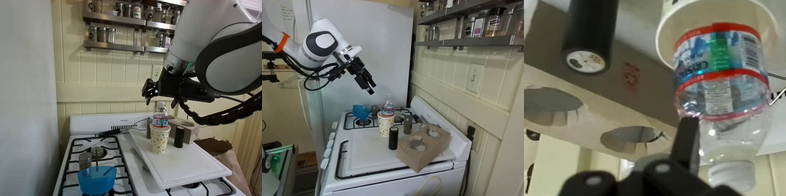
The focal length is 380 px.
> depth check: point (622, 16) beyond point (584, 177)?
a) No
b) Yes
b) Yes
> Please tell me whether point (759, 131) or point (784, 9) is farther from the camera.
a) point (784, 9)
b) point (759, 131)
a) point (784, 9)
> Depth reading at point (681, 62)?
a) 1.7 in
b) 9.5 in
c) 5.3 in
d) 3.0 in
b) 9.5 in
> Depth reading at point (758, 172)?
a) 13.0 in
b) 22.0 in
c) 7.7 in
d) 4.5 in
b) 22.0 in
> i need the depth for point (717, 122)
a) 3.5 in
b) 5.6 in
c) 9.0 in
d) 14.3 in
c) 9.0 in
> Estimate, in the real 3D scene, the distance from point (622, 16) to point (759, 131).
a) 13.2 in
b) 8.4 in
b) 8.4 in
